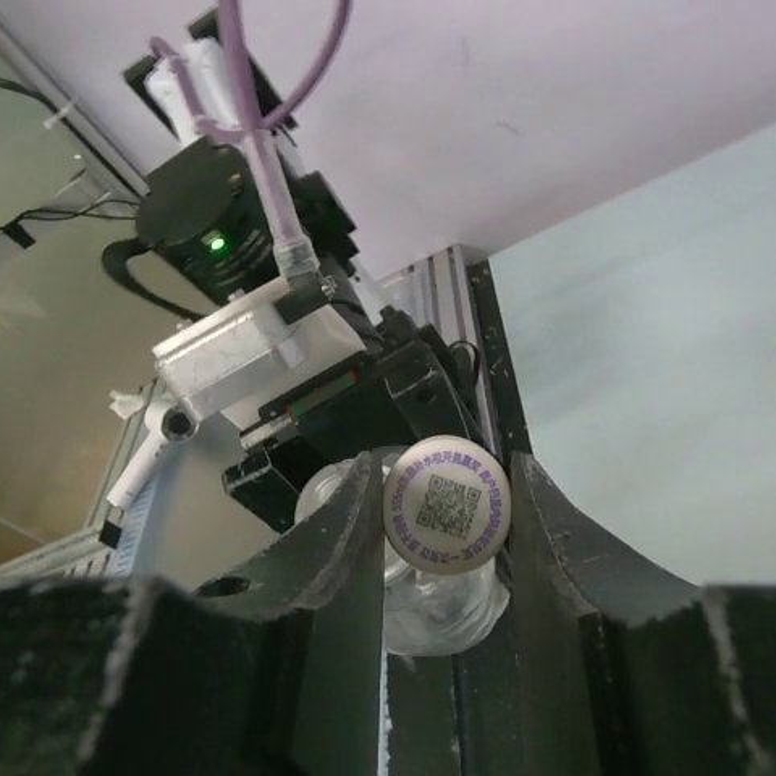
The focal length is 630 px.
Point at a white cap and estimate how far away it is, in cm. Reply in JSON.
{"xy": [445, 492], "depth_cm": 12.7}
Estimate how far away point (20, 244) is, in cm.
74.2
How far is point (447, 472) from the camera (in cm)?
12.8
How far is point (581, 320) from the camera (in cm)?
66.1
